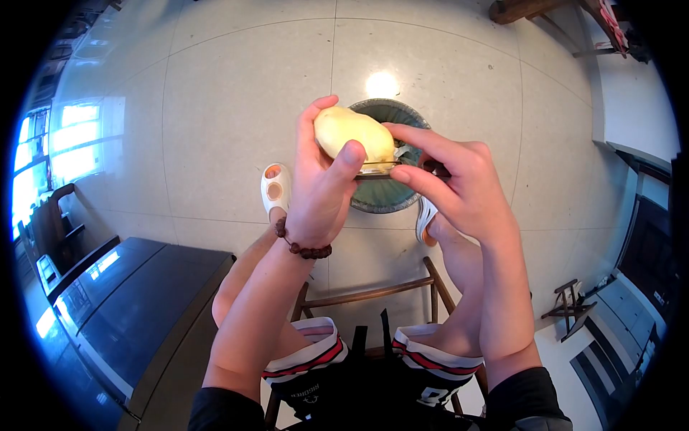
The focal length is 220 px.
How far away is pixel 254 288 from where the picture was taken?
21.5 centimetres

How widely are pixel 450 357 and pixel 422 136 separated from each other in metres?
0.390

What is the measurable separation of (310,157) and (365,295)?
670 millimetres

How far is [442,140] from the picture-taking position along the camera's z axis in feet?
0.553

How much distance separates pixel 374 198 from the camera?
0.545 m

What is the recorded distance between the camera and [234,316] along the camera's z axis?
0.221 meters

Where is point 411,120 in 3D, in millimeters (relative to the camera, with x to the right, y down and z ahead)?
(142, -210, 470)

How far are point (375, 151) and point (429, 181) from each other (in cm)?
5.2

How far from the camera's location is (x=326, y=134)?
0.194m

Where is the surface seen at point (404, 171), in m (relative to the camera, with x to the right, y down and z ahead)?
(0.044, -0.032, 0.176)

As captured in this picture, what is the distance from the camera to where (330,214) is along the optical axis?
18.8cm

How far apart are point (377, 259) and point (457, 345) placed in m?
0.568

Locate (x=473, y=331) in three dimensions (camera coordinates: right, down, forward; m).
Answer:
(0.211, 0.207, 0.292)

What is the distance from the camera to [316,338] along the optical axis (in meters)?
0.509

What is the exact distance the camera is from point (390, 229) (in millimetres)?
832

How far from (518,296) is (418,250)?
670 mm

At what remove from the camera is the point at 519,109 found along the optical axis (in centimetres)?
63.9
